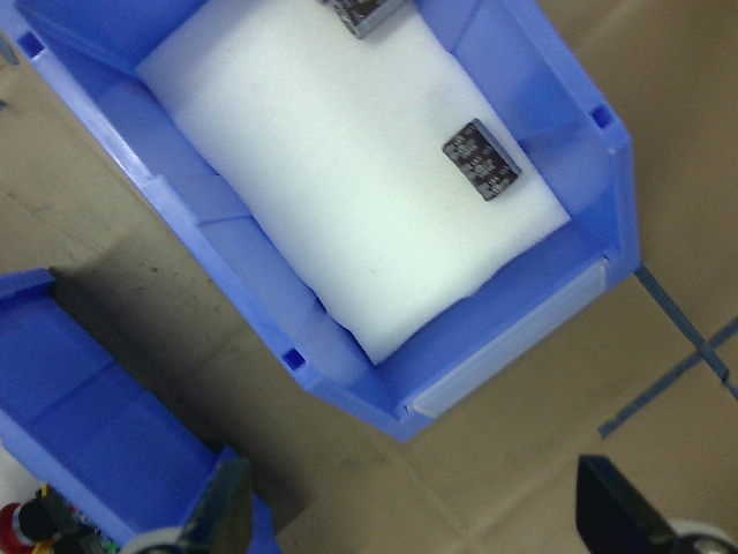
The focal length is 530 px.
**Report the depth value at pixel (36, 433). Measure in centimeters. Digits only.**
28.1

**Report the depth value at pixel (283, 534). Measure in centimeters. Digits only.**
43.2

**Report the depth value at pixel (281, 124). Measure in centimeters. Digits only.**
35.5

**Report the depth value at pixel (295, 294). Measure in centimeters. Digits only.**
33.0

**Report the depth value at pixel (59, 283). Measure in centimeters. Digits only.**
39.7

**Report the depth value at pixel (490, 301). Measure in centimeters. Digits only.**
36.7

